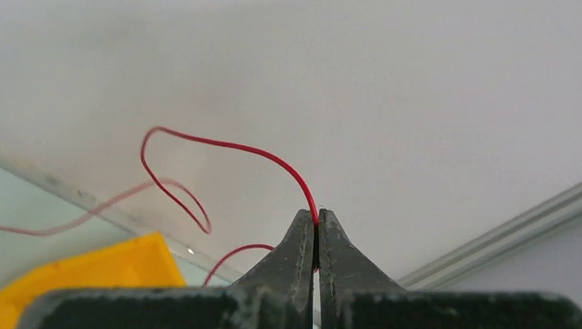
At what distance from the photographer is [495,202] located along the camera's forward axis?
0.512 metres

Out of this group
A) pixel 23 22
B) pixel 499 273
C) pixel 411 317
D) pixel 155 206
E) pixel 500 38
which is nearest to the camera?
pixel 411 317

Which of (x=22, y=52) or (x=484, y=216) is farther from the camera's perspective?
(x=484, y=216)

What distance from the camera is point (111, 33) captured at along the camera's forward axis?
16.49 inches

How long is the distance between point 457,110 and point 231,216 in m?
0.339

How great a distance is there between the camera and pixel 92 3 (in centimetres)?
40.0

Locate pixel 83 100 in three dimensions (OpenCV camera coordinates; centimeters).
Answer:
(-24.0, -7.4, 47.6)

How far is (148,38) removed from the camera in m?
0.417

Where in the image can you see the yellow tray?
(80,285)

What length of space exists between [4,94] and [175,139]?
0.199 meters

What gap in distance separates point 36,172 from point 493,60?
1.900 feet

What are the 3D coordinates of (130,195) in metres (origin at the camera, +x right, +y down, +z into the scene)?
(-0.226, 0.045, 0.574)

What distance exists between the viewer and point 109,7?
15.79 inches

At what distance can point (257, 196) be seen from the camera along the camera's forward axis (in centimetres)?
55.0

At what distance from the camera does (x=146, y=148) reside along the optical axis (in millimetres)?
515

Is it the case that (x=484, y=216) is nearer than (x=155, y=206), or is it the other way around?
(x=484, y=216)

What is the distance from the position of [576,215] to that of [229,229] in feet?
1.549

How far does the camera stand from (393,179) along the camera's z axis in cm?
50.5
